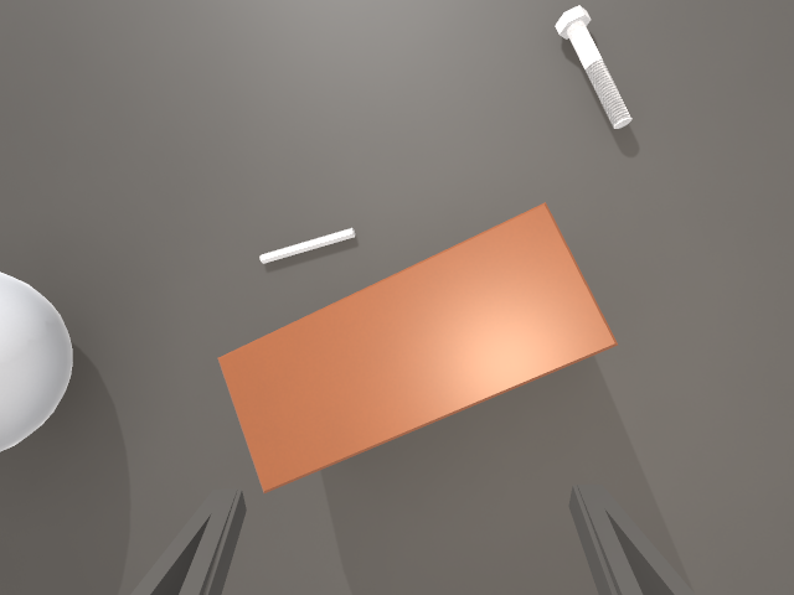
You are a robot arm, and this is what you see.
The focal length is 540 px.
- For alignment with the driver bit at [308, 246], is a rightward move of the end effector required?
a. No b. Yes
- a
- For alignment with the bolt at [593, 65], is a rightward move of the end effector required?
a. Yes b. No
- a
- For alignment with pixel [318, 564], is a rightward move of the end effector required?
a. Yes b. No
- b
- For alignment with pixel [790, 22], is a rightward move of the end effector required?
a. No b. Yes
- b
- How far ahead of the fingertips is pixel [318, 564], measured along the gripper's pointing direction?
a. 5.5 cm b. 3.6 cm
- b
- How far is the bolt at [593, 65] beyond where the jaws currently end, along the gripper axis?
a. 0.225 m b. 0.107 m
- b
